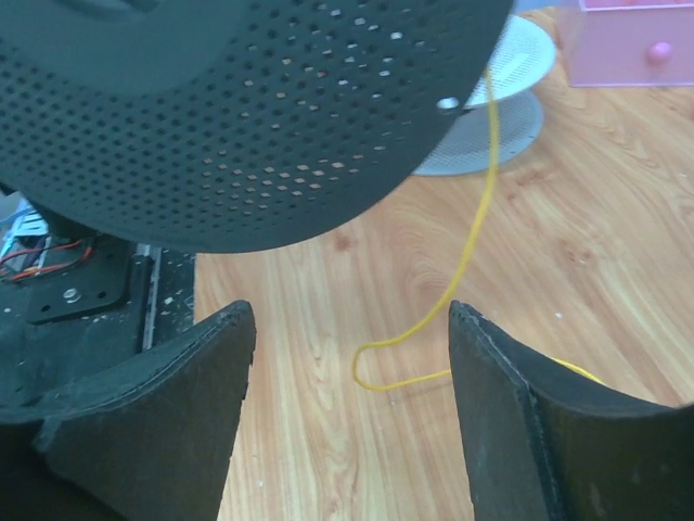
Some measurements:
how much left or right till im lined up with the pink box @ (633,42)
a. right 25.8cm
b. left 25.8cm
a
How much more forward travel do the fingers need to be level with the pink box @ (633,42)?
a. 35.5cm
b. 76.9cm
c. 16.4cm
a
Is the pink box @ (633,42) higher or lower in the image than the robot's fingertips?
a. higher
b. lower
a
